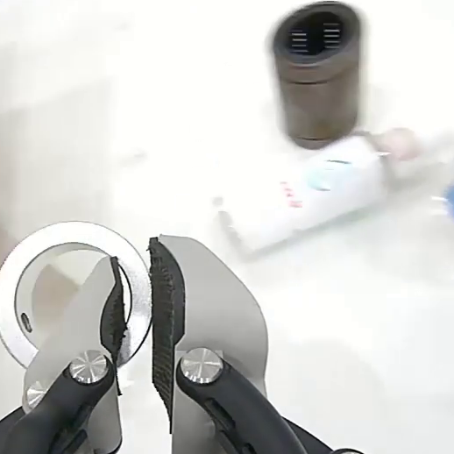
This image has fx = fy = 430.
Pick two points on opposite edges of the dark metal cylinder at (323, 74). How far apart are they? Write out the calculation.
Actual size ≈ 4.6 cm
Edge pixels: (277, 74), (359, 74)
Size in pixels = 359 - 277 = 82 px
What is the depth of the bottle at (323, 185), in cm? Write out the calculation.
Actual size ≈ 3.8 cm
Edge pixels: (311, 155), (337, 217)
Size in pixels = √((337 - 311)² + (217 - 155)²) = 67 px
Depth = focal length · actual size / size in pixels = 430 · 3.8 / 67 = 24.4 cm
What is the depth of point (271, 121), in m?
0.307
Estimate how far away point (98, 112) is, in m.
0.384
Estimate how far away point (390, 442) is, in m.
0.199
